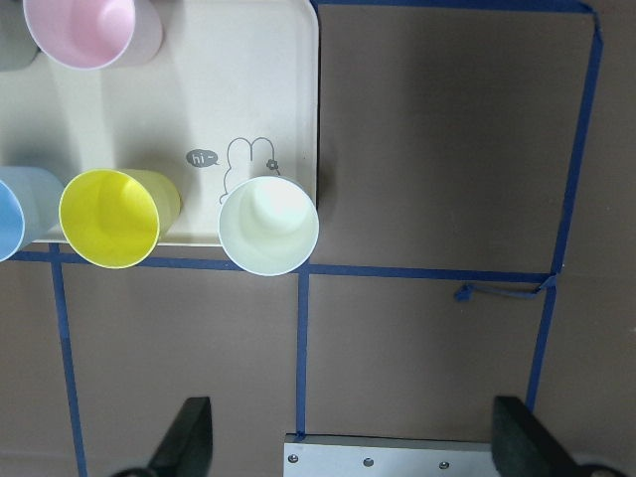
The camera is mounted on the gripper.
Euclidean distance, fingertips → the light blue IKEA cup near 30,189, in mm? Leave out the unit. 338
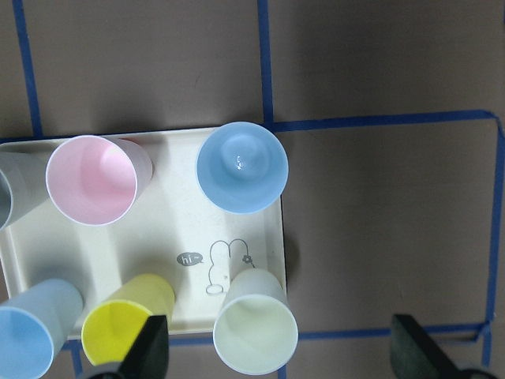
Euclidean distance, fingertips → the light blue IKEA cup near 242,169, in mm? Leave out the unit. 239
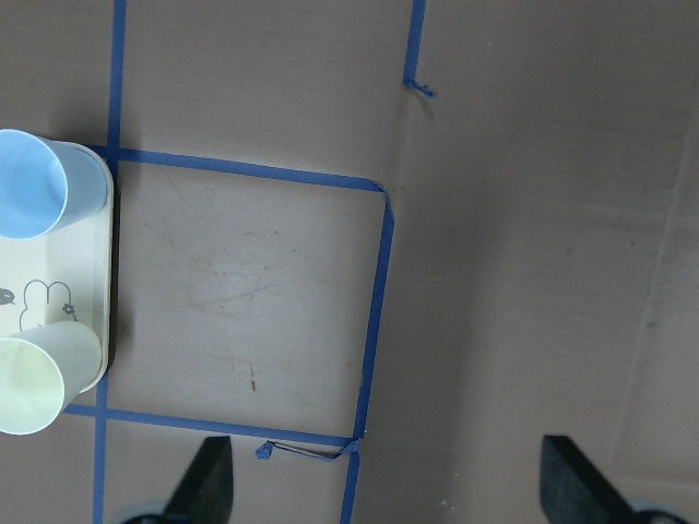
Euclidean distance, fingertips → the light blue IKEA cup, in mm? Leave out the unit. 403
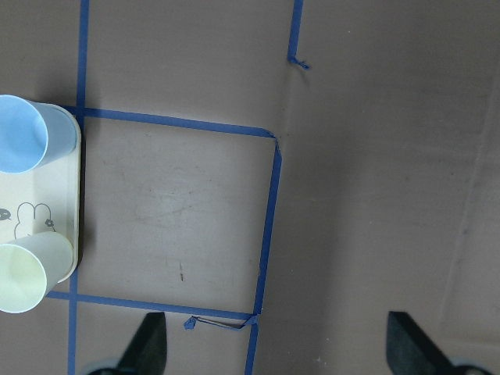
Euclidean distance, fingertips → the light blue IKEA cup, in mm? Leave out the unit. 404
